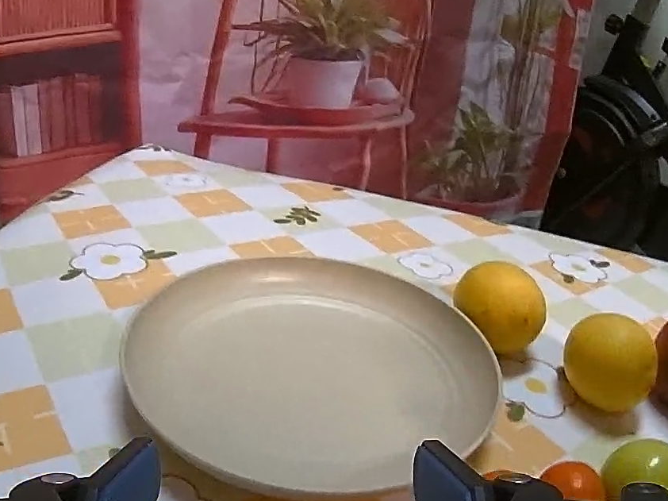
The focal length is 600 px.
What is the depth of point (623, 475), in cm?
22.6
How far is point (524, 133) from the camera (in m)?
1.23
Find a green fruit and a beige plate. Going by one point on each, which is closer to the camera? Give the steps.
Green fruit: pixel (643, 467), depth ≈ 22.2 cm
Beige plate: pixel (309, 366), depth ≈ 32.4 cm
Comparison: 22.2 < 32.4
Answer: green fruit
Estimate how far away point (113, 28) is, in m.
0.72
